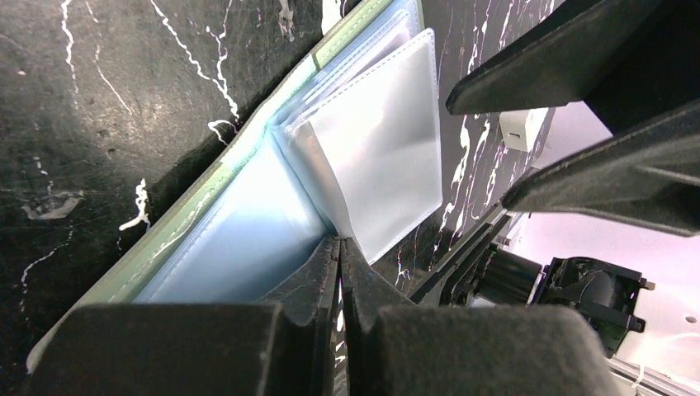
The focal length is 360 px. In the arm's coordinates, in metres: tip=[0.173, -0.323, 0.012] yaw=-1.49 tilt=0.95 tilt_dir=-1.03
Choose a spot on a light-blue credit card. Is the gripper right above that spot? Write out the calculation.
Light-blue credit card: pixel (234, 238)
Where the gripper would land: (329, 239)
Error right in the picture ≈ -0.048 m
Error up in the picture ≈ 0.030 m
Picture right, in the arm's axes = (cos(yaw), sin(yaw)) = (cos(-1.49), sin(-1.49)) = (0.081, -0.997)
Picture up, in the arm's axes = (-sin(yaw), cos(yaw)) = (0.997, 0.081)
Move = error right * picture right + error up * picture up = -0.048 * (0.081, -0.997) + 0.030 * (0.997, 0.081) = (0.026, 0.050) m
Target = tip + move = (0.173, -0.323) + (0.026, 0.050) = (0.199, -0.273) m
Distance to move = sqrt(0.026^2 + 0.050^2) = 0.056 m
Lined up (within 0.02 m)? 0.056 >= 0.02, so no
